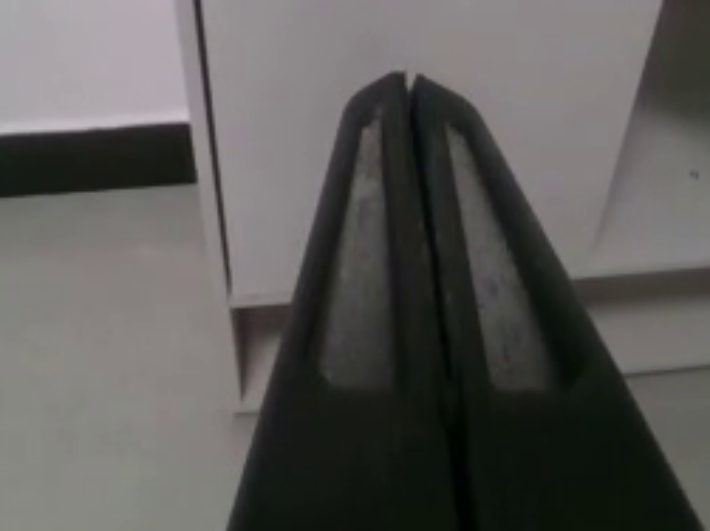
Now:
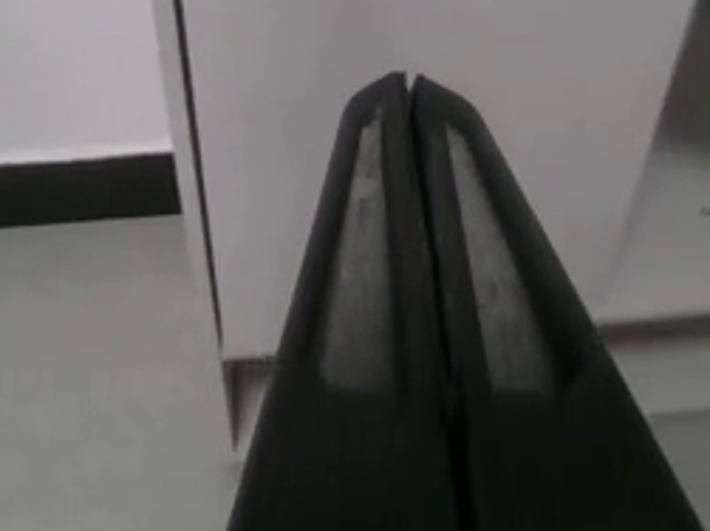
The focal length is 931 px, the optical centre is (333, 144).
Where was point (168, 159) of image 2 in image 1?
[184, 129]
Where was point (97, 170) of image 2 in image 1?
[110, 140]
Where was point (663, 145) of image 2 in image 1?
[646, 110]
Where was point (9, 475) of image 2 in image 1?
[29, 425]
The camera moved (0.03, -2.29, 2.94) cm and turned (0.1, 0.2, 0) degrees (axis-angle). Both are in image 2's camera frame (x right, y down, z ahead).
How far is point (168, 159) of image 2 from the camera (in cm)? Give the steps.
Match in image 1: (184, 129)
Lens distortion: small
Without the rotation = (184, 129) rotated by (-0.1, -0.2, 0) degrees = (181, 131)
Parallax in y = 131 − 159 = -28 px
Pixels from centre = 131 − 144 = -13 px
Depth = (focal length × move down − pixels from centre × move ahead) ÷ parallax = (931 × (-2.29) − (-13) × 2.94) ÷ (-28) = (-2131.99 − (-38.22)) ÷ (-28) = -2093.77 ÷ (-28) = 74.8 cm
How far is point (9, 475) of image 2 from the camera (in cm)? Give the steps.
Match in image 1: (29, 425)
Lens distortion: small
Without the rotation = (29, 425) rotated by (-0.1, -0.2, 0) degrees = (25, 427)
Parallax in y = 427 − 475 = -48 px
Pixels from centre = 427 − 144 = 283 px
Depth = (focal length × move down − pixels from centre × move ahead) ÷ parallax = (931 × (-2.29) − 283 × 2.94) ÷ (-48) = (-2131.99 − 832.02) ÷ (-48) = -2964.01 ÷ (-48) = 61.8 cm
